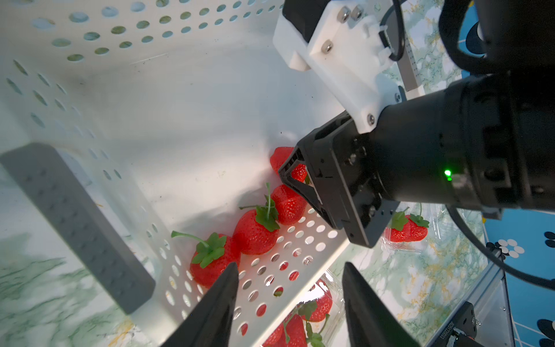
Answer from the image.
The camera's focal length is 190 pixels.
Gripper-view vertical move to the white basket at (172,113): Up
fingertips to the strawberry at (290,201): 96 millimetres
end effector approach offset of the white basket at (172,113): 109 millimetres
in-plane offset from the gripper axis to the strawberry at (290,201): Right: 5 millimetres; down: 28 millimetres
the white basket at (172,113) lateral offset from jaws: Left: 100 millimetres
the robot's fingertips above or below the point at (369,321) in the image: Above
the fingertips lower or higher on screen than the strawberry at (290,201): Lower
